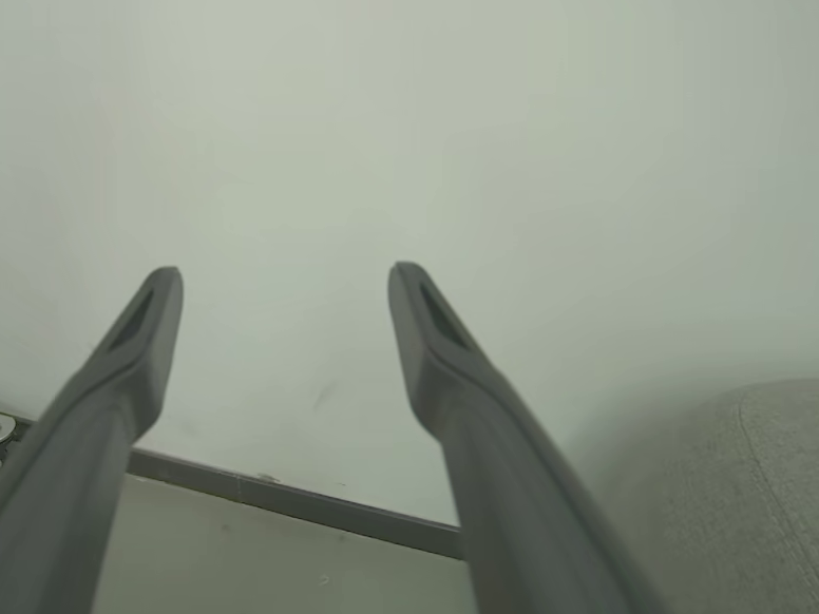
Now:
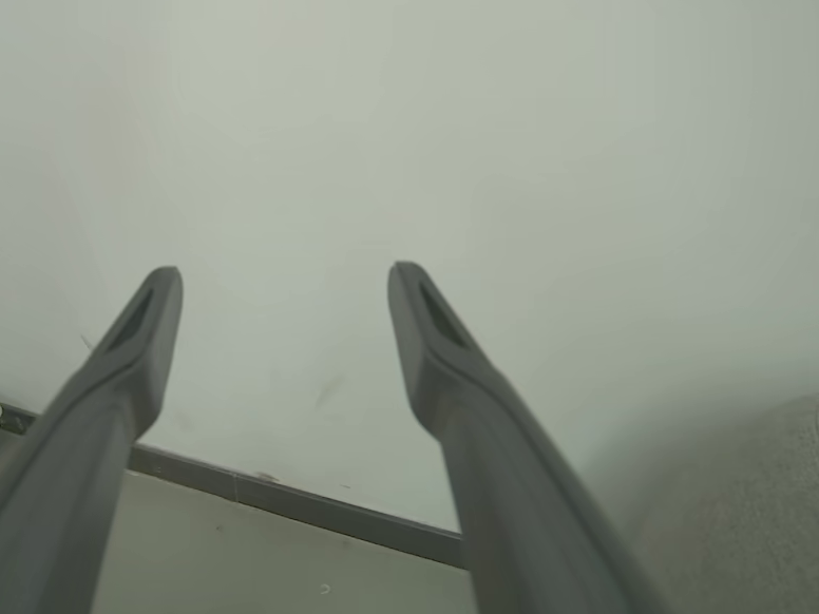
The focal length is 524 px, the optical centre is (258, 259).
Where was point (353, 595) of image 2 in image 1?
[350, 584]
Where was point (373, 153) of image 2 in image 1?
[360, 183]
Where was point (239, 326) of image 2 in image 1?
[241, 338]
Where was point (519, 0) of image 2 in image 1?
[482, 56]
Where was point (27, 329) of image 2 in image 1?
[40, 345]
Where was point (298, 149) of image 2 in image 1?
[294, 179]
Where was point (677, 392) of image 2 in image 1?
[631, 388]
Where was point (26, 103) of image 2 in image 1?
[45, 138]
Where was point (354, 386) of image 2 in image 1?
[347, 390]
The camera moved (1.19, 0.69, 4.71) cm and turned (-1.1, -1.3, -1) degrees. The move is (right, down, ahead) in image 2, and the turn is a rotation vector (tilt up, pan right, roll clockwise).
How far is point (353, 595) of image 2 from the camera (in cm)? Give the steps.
In image 1: (350, 584)
Lens distortion: small
Corrected for the turn = (350, 584) rotated by (1.1, 1.3, 1) degrees = (356, 573)
Parallax in y = 573 - 595 = -22 px
Pixels from centre = 573 - 259 = 314 px
Depth = (focal length · move down - pixels from centre · move ahead) / parallax = (524 · 0.69 - 314 · 4.71) / (-22) = (361.56 - 1478.94) / (-22) = -1117.38 / (-22) = 50.8 cm
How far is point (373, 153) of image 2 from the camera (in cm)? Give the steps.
In image 1: (360, 183)
Lens distortion: small
Corrected for the turn = (360, 183) rotated by (1.1, 1.3, 1) degrees = (374, 174)
Parallax in y = 174 - 153 = 21 px
Pixels from centre = 174 - 259 = -85 px
Depth = (focal length · move down - pixels from centre · move ahead) / parallax = (524 · 0.69 - (-85) · 4.71) / 21 = (361.56 - (-400.35)) / 21 = 761.91 / 21 = 36.3 cm
